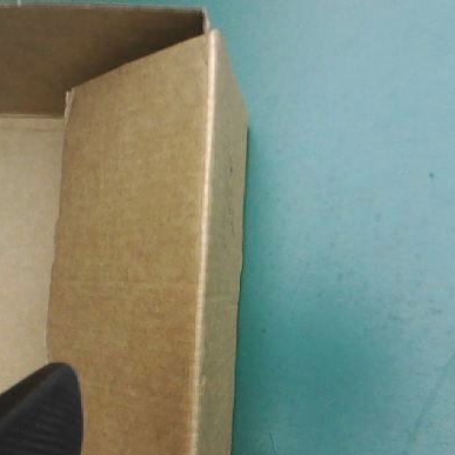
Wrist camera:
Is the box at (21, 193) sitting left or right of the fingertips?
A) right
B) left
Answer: B
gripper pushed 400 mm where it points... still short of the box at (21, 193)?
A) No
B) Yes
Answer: A
